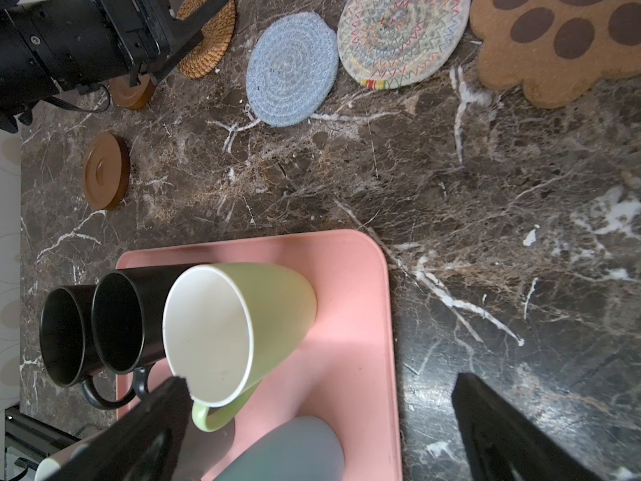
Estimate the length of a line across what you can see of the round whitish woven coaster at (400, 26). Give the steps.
True size ≈ 10.3 cm
Opposite edges: (337, 38), (460, 38)
Apparent size = 460 - 337 = 123 px
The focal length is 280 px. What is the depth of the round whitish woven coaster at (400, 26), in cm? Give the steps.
Depth = focal length × true size / apparent size = 280 × 10.3 / 123 = 23.4 cm
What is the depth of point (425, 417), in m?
0.214
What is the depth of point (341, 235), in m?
0.238
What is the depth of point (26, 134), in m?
0.567
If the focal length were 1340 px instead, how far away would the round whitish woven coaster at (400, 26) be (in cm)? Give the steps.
Depth = focal length × true size / apparent size = 1340 × 10.3 / 123 = 112.2 cm
